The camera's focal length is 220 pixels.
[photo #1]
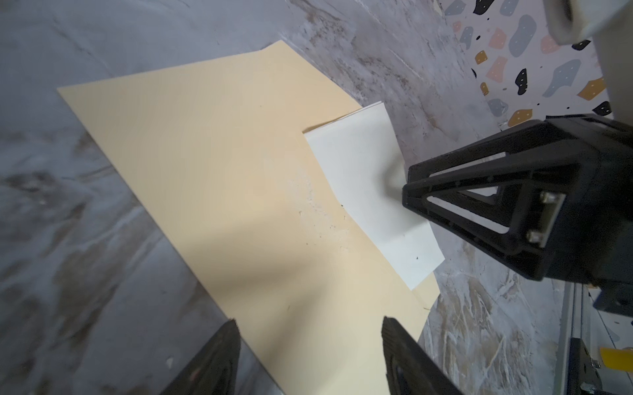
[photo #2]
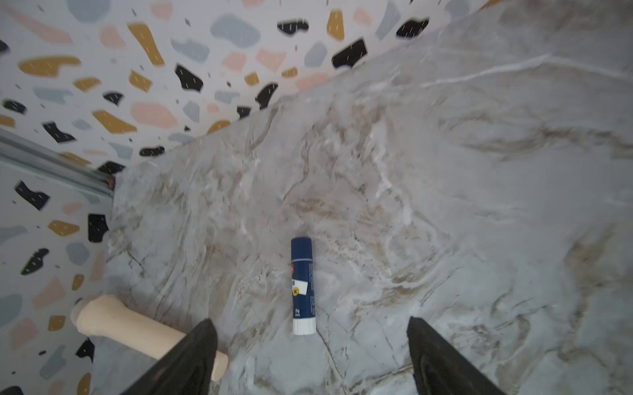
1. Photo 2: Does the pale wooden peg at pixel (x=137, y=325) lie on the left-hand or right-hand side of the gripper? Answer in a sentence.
To line up with the pale wooden peg at pixel (x=137, y=325), the gripper must shift left.
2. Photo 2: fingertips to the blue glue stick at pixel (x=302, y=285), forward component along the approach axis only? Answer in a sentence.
Measured along the approach axis, the fingertips are short of the blue glue stick at pixel (x=302, y=285) by 4.8 in.
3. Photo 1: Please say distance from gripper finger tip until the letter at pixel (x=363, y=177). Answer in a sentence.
Measured from the fingertips, the letter at pixel (x=363, y=177) is 4.5 in away.
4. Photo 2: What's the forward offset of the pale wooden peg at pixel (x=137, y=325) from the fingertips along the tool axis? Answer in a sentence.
Projected onto the approach axis, the distance from the fingertips to the pale wooden peg at pixel (x=137, y=325) comes to 5.2 in.
